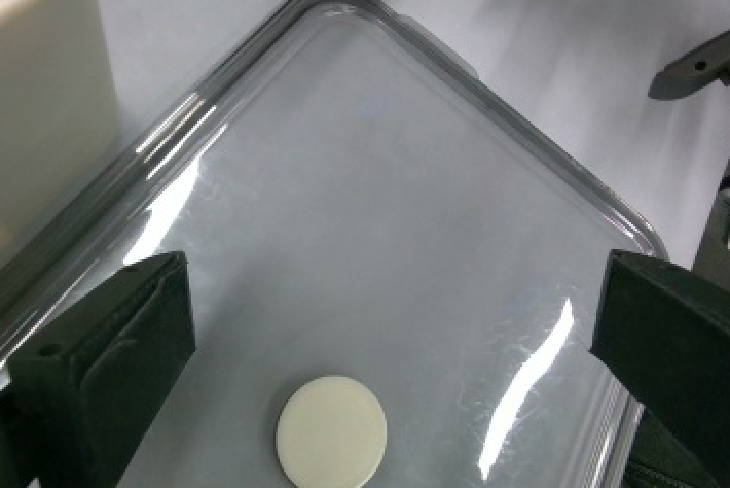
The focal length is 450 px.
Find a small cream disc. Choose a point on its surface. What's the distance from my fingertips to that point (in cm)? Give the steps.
Where the fingertips would meet: pixel (388, 270), depth ≈ 11.4 cm
Small cream disc: pixel (332, 419), depth ≈ 13.8 cm
Forward = object depth - fingertip depth = 13.8 - 11.4 = 2.4 cm
Right of the fingertips ≈ -1.5 cm
Down from the fingertips ≈ 4.7 cm
Straight-line distance = sqrt(forward^2 + right^2 + down^2) = sqrt(2.4^2 + (-1.5)^2 + 4.7^2) = 5.5 cm
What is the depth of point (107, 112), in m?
0.13
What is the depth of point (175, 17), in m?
0.16
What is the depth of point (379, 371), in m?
0.15
